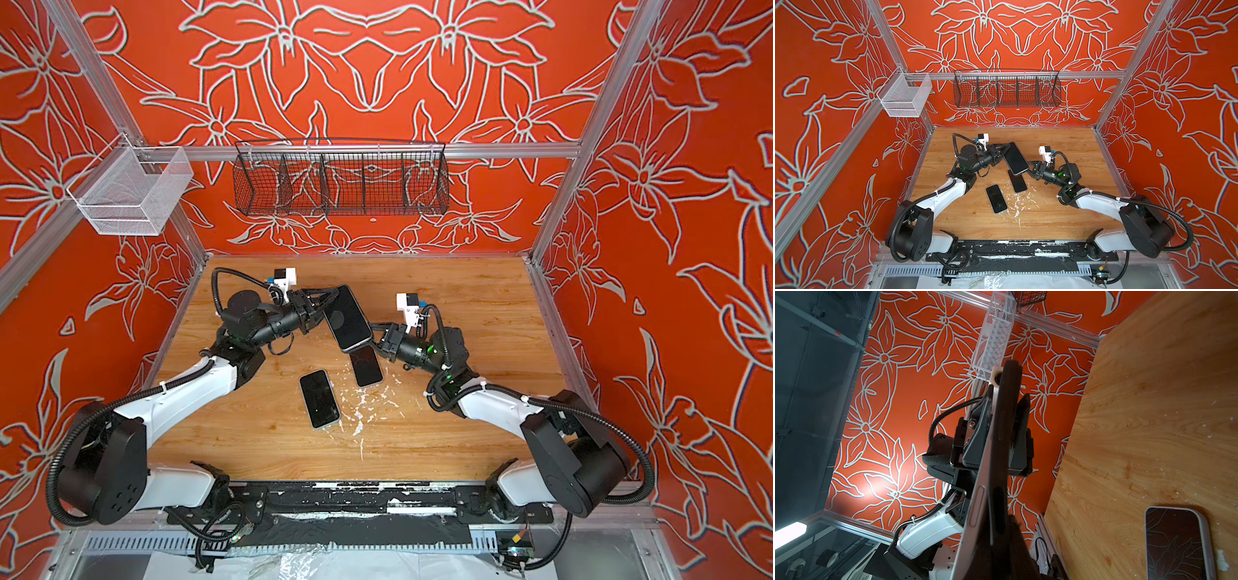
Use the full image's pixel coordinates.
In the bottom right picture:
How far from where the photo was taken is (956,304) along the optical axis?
693 mm

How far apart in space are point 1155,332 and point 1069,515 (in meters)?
0.49

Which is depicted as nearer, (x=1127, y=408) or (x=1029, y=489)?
(x=1127, y=408)

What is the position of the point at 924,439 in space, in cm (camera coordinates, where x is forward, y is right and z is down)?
(70.7, -33.4, 3.3)

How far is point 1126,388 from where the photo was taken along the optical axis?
41.7 centimetres

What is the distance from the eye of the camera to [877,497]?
712 mm

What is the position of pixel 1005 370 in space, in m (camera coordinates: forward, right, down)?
(0.096, 0.003, -0.033)

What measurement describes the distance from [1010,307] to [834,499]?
1049 mm

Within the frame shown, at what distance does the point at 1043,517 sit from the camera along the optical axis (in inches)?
26.86

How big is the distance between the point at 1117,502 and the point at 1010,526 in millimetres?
364

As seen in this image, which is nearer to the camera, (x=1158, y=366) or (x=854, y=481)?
(x=1158, y=366)

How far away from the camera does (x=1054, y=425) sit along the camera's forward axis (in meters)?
0.71

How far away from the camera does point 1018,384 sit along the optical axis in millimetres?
95

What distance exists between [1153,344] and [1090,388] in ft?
0.79

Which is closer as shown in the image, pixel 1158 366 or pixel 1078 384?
pixel 1158 366

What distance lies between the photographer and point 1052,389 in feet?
2.32

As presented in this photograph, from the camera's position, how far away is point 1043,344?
0.70 metres

